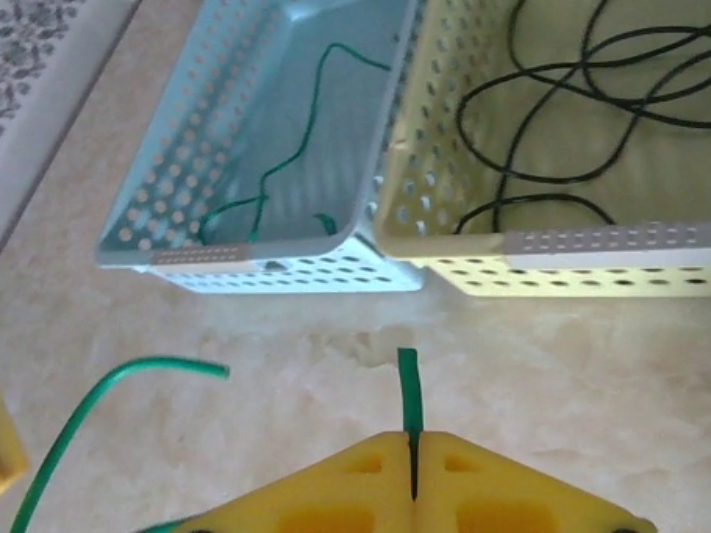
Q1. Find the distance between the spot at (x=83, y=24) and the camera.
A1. Its depth is about 31.3 inches.

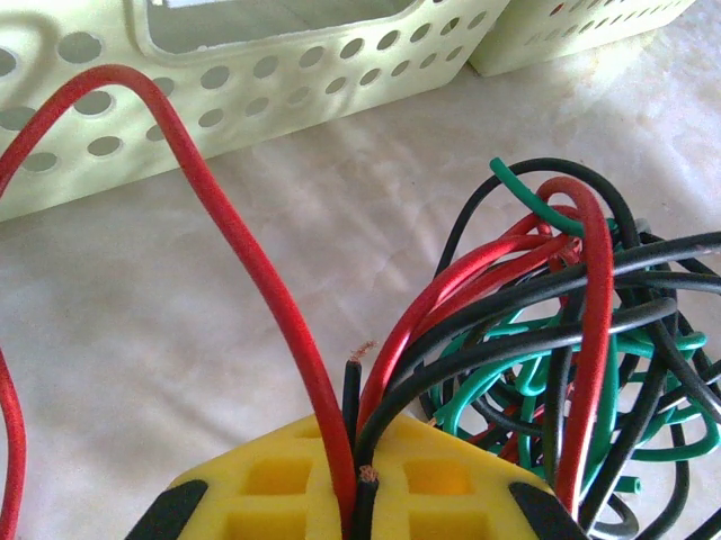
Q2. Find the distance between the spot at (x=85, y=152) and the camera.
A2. Its depth is about 4.3 inches.

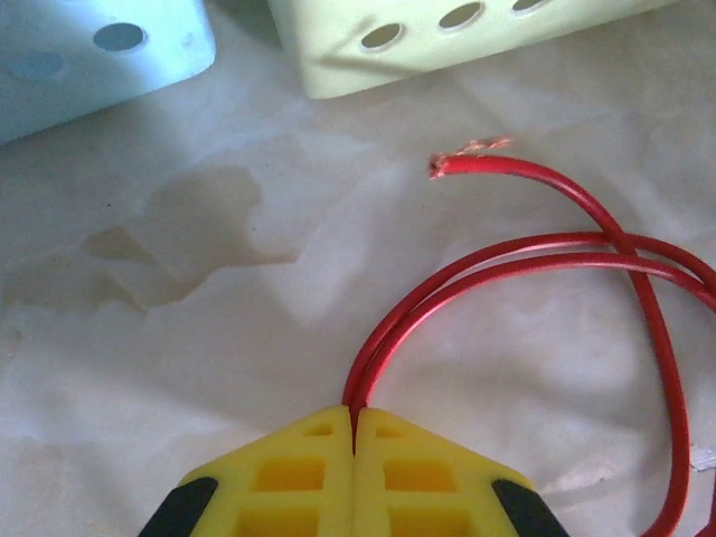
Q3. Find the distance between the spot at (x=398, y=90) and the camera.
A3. Its depth is about 4.0 inches.

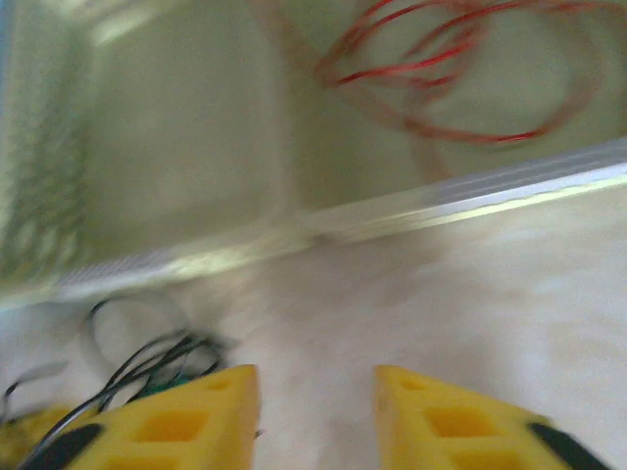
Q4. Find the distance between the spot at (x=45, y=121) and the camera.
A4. Its depth is about 12.0 inches.

